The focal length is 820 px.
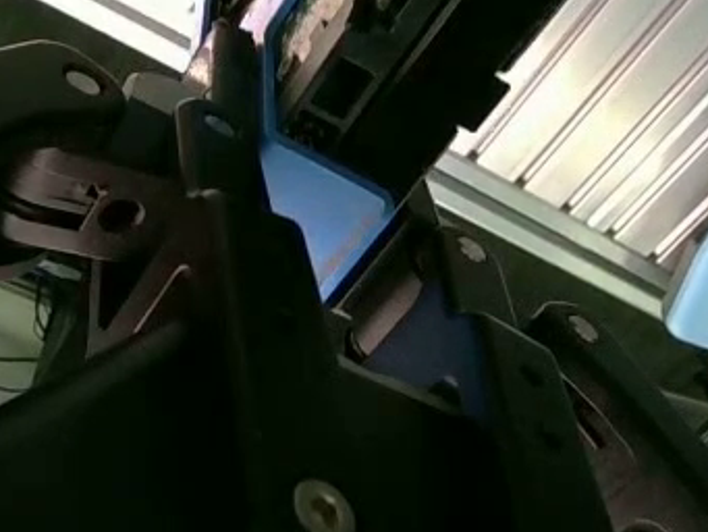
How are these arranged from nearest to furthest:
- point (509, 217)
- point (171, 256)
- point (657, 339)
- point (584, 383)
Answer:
1. point (171, 256)
2. point (584, 383)
3. point (509, 217)
4. point (657, 339)

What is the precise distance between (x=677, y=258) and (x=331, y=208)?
520mm

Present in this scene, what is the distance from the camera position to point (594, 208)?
573mm

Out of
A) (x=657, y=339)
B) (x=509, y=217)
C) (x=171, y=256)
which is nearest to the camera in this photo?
(x=171, y=256)

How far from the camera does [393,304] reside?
5.16 inches

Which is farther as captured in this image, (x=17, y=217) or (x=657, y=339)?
(x=657, y=339)

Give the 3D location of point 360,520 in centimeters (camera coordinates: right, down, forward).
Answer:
(0.0, 2.1, 7.1)

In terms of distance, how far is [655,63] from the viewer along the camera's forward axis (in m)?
0.51

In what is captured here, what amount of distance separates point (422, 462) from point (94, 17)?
427mm

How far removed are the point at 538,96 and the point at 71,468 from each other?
0.49 meters

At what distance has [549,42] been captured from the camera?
19.49 inches

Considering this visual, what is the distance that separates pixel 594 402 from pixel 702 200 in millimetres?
502

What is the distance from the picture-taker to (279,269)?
0.09 m

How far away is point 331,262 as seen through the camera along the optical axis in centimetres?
14.2

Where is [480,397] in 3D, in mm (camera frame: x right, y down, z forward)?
(14, 15, 97)

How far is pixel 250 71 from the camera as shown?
137 millimetres

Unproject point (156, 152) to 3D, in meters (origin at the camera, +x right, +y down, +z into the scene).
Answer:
(-0.027, -0.015, 0.110)

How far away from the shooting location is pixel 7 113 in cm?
9.1

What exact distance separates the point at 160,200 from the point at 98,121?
0.01 meters

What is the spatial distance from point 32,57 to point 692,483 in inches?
3.89

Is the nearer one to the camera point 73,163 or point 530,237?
point 73,163

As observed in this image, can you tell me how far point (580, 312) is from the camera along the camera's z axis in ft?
0.43

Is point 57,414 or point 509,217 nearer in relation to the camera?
point 57,414
